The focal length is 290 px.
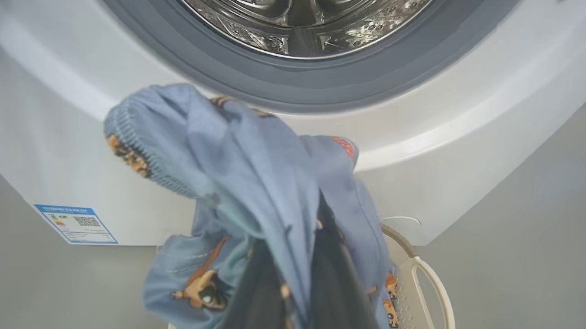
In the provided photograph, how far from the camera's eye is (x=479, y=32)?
217mm

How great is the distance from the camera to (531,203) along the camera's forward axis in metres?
0.644

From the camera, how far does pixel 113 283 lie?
41.9 centimetres

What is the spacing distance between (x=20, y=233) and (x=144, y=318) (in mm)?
231

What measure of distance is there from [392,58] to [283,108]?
11.1 centimetres

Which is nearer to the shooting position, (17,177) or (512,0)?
(512,0)

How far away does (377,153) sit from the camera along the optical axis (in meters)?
0.316

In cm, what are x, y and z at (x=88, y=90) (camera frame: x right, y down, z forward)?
(-16.2, -5.9, 22.9)

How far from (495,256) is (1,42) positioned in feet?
2.389

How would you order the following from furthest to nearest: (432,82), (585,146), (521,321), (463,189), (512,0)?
(585,146) > (521,321) > (463,189) > (432,82) > (512,0)

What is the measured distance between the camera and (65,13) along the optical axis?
18.5 centimetres

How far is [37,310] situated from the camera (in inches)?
15.12

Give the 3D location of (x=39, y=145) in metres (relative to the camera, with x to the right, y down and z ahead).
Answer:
(-0.226, -0.017, 0.261)

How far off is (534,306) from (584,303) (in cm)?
11.9

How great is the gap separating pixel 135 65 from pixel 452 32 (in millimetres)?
254

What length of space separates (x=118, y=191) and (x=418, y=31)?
347mm

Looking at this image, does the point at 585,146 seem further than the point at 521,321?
Yes

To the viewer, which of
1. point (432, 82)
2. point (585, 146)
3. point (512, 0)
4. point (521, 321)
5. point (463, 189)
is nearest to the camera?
point (512, 0)

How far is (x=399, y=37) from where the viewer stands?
26.3 cm

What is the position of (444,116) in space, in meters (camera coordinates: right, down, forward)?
(0.154, -0.048, 0.284)

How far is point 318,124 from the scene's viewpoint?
28.9cm

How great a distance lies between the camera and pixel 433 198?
0.393 meters

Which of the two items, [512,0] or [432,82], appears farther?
[432,82]
